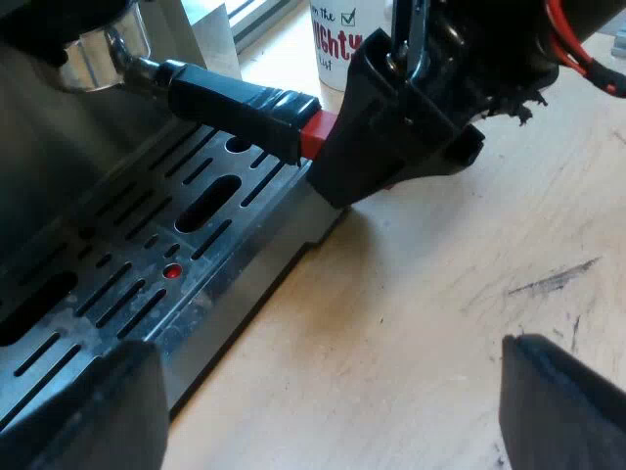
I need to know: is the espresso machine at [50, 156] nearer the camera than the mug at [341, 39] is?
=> yep
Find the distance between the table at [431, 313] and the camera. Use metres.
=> around 0.375 m
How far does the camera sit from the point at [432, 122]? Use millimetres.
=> around 167 mm
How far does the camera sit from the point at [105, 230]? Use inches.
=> around 14.5 in
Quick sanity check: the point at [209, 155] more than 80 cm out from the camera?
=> nope
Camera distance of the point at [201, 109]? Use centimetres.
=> around 28.1 cm
